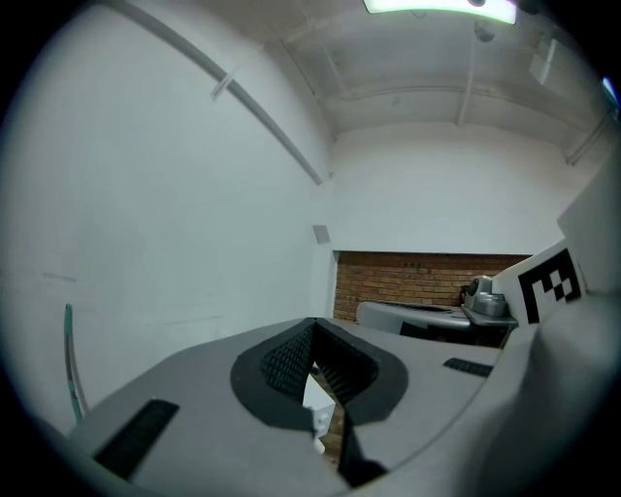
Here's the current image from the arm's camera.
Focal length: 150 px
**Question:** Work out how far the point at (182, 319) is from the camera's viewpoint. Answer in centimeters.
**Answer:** 47.4 cm

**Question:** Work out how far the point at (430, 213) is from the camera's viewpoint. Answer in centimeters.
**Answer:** 116.7 cm

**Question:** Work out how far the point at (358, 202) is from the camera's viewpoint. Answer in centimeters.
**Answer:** 152.7 cm

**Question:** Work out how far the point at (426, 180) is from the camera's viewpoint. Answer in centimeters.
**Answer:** 121.4 cm

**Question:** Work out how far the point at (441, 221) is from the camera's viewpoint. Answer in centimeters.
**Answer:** 110.7 cm

